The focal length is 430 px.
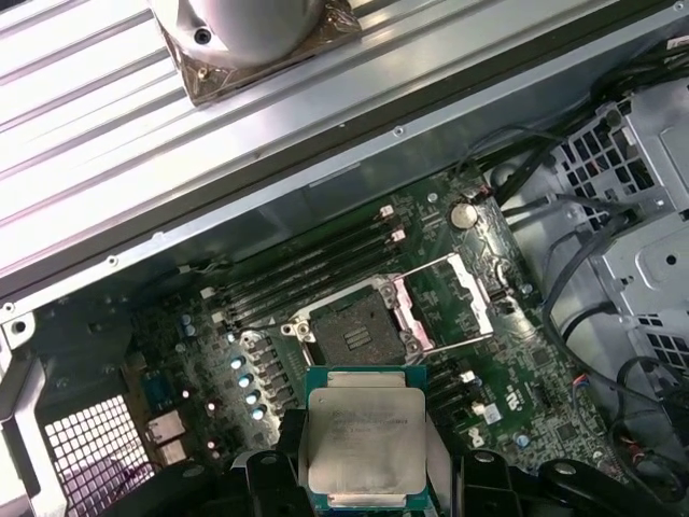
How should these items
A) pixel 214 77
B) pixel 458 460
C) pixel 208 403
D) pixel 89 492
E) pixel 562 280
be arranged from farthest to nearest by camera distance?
pixel 214 77 > pixel 208 403 > pixel 562 280 > pixel 89 492 > pixel 458 460

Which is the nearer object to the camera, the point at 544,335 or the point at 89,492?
the point at 89,492

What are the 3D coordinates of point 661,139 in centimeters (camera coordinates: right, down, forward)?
(19.2, -7.4, 25.4)

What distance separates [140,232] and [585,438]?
0.34 metres

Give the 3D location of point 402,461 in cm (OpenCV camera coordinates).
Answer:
(2.2, 7.1, 15.2)

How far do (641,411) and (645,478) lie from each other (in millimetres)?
57

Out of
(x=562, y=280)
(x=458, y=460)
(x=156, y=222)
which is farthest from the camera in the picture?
(x=562, y=280)

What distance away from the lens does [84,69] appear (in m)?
0.38

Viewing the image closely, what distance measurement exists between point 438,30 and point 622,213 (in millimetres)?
218

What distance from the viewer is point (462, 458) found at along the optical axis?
0.11m

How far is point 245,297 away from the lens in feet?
1.08

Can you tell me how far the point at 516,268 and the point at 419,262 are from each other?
75mm

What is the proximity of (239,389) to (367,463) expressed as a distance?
0.20 metres

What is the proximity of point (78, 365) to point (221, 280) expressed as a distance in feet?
0.39

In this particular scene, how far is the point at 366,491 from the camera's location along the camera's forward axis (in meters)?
0.15

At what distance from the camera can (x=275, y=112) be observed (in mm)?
367

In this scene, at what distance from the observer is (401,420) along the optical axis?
0.504 feet

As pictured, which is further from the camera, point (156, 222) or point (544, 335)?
point (544, 335)

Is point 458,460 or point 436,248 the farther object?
point 436,248

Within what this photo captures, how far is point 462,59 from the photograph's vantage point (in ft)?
1.19

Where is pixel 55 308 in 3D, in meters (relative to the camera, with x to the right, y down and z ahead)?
(-0.147, 0.023, 0.217)

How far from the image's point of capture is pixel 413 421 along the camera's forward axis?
15.3 cm

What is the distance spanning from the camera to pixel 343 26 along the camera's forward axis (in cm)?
35.9
